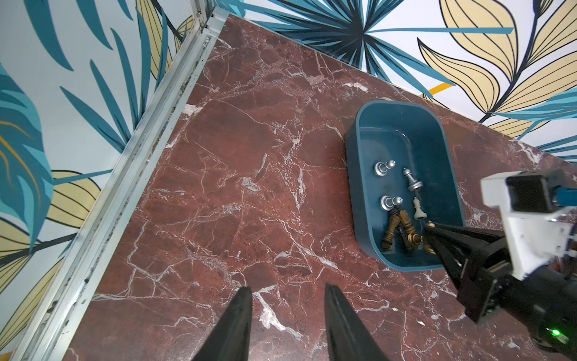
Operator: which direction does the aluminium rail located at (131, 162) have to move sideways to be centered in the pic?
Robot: right
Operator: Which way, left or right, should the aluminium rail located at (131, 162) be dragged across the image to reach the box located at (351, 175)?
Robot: right
